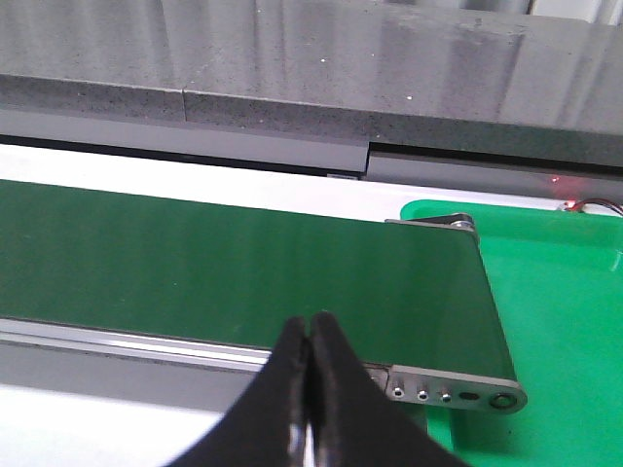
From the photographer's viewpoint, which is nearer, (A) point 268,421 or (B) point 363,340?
(A) point 268,421

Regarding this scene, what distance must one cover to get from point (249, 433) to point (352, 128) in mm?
515

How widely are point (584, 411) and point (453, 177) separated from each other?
1.016 feet

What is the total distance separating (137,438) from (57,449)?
0.160 feet

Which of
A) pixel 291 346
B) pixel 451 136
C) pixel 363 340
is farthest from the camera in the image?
pixel 451 136

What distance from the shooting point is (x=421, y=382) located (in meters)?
0.287

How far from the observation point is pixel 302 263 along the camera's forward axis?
363 millimetres

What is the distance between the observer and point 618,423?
0.342 m

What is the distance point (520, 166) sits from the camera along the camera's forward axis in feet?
1.890

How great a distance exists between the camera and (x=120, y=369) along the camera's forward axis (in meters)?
0.345

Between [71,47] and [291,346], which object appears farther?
[71,47]

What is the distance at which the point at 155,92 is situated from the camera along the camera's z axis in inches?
21.95

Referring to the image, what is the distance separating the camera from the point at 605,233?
496 millimetres

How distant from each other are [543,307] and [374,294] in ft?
0.633

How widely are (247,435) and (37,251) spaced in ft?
1.127

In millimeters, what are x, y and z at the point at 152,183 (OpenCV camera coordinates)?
(-184, -46, 568)

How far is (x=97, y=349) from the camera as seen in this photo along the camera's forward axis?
30.5 cm

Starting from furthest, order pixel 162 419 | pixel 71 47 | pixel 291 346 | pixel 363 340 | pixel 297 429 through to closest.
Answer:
pixel 71 47
pixel 162 419
pixel 363 340
pixel 291 346
pixel 297 429

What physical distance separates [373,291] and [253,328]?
90mm

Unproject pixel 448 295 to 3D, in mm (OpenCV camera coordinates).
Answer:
(100, 52, 344)

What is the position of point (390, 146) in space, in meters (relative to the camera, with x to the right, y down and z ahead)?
(0.100, -0.092, 0.582)

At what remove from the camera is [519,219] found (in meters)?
0.501

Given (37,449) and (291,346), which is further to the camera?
(37,449)
